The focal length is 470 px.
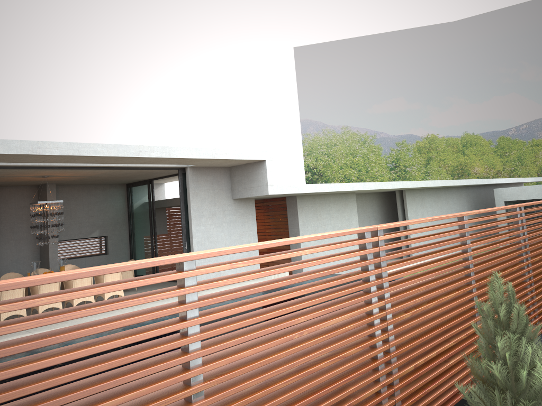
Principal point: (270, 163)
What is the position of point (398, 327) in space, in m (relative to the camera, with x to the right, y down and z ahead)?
(1.07, 1.37, 3.91)

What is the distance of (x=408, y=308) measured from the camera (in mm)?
4172

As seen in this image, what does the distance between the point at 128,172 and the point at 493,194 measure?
22378 millimetres

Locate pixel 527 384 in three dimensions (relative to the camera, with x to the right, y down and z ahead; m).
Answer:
(1.90, 1.64, 3.46)

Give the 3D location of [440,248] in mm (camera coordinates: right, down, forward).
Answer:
(7867, 3931, 21759)

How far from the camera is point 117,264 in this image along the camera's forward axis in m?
2.35

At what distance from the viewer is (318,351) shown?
125 inches

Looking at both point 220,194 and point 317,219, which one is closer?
point 220,194

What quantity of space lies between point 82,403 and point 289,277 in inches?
57.7

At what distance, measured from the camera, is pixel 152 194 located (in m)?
15.2

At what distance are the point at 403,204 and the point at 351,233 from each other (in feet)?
58.5

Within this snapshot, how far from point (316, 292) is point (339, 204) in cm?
643

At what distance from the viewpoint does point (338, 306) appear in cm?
336

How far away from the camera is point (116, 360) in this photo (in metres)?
2.18

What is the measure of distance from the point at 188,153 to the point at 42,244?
14.5 feet

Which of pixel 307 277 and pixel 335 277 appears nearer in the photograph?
pixel 307 277

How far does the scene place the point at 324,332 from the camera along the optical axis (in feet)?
10.9

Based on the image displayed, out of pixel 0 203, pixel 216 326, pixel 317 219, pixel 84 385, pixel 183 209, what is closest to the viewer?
pixel 84 385

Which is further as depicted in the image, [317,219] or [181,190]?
[317,219]

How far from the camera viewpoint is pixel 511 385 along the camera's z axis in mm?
3514

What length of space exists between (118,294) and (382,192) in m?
13.7

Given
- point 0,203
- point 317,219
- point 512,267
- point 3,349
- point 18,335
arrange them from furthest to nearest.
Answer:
point 317,219 → point 0,203 → point 18,335 → point 512,267 → point 3,349

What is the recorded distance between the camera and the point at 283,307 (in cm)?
304
